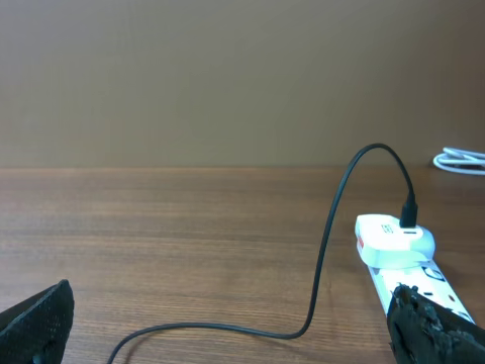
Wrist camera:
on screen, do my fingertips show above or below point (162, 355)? Above
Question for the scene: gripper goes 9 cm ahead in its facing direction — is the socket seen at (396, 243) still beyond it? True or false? True
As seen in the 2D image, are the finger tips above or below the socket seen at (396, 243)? Below
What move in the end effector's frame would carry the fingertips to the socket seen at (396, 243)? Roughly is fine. 16 cm right, 12 cm down, 19 cm forward
